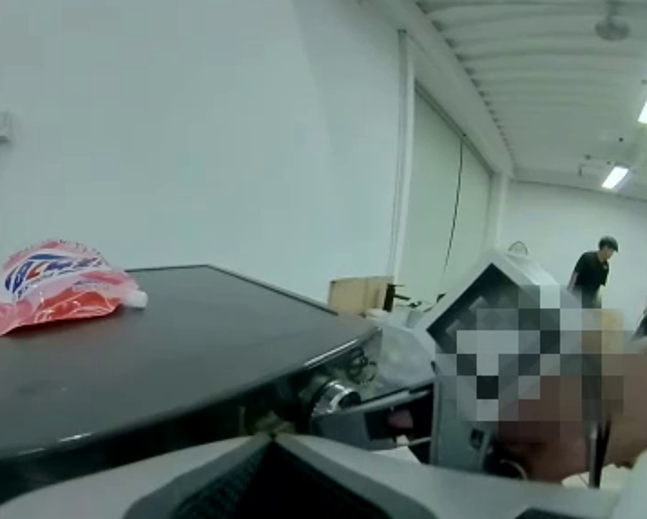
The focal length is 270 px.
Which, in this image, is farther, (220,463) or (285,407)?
(285,407)

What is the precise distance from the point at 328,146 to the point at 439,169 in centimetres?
162.9

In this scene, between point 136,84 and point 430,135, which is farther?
point 430,135

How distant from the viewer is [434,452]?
12.2 cm

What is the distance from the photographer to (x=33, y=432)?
72 millimetres

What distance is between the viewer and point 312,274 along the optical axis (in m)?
1.295

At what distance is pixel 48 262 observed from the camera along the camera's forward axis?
0.247m

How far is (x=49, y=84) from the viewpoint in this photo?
1.518 ft

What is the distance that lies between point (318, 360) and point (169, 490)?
0.171 m

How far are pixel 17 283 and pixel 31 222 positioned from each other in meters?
0.499

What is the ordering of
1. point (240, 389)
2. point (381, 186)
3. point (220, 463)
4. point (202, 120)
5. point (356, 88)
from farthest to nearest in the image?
point (381, 186) → point (356, 88) → point (202, 120) → point (240, 389) → point (220, 463)

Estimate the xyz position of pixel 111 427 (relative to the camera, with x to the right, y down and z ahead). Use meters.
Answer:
(-0.107, 0.086, 0.097)

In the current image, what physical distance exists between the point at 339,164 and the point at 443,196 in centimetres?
165.3

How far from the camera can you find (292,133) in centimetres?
109.8

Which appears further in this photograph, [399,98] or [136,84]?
[399,98]

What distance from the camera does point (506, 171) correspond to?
4.108m

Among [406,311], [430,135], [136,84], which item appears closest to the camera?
[136,84]

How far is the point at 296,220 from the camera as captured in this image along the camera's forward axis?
1173 mm

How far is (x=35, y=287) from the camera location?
8.22 inches

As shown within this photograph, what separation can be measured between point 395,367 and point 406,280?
996 mm

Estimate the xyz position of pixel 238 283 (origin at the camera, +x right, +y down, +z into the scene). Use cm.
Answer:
(-14.8, 4.1, 46.0)

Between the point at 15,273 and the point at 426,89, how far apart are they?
279.6 centimetres

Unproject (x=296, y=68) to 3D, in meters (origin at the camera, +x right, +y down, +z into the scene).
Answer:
(-0.084, -0.816, 1.070)
